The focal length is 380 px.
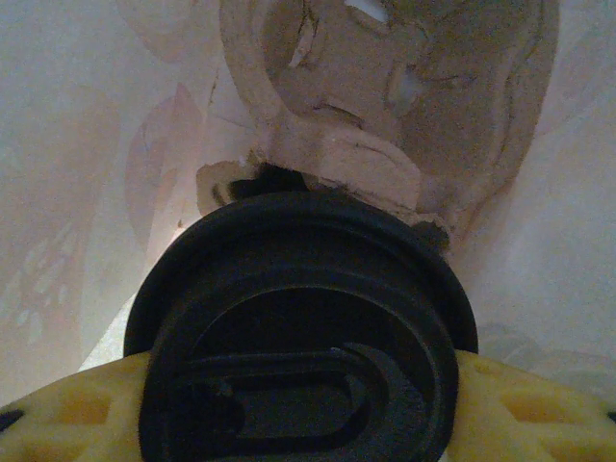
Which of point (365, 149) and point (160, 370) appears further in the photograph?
point (365, 149)

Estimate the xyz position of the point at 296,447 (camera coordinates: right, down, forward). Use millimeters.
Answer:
(-3, 48, 82)

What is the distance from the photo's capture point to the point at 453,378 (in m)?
0.079

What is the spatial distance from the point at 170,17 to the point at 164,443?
5.84 inches

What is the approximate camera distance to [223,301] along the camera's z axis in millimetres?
72

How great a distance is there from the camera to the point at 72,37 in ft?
0.493

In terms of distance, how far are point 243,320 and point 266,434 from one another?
2.7 cm

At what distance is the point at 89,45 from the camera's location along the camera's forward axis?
15.1cm

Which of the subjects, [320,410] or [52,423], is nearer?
[52,423]

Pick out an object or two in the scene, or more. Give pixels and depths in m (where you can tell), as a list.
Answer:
- pulp carrier (385, 107)
- takeout coffee (299, 319): 0.079 m

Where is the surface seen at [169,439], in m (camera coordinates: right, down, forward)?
(-0.029, 0.044, 0.077)

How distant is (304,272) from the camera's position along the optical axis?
7.1cm

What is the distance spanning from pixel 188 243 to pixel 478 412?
0.069 meters

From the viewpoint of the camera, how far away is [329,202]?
8.3cm

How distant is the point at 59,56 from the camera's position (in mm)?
152

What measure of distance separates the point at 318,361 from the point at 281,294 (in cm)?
1.6

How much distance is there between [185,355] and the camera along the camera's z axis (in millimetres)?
74
